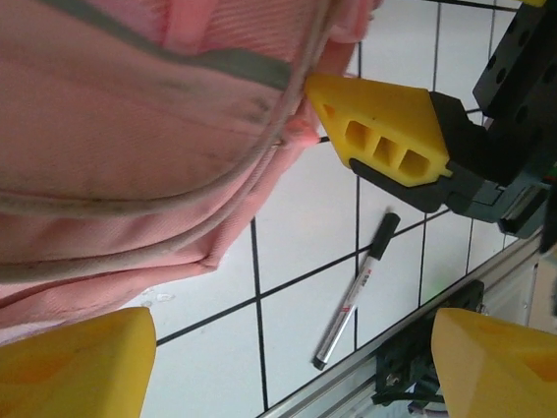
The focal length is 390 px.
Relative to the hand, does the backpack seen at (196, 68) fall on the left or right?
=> Left.
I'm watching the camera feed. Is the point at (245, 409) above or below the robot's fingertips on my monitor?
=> Below.
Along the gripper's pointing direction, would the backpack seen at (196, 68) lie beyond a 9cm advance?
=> Nope.
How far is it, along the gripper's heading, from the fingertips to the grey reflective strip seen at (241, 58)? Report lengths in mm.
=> 67mm.
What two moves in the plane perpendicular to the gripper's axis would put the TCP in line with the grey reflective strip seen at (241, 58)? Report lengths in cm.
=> Left by 1.7cm, then up by 5.2cm.
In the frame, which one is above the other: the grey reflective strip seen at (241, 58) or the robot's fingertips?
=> The grey reflective strip seen at (241, 58).
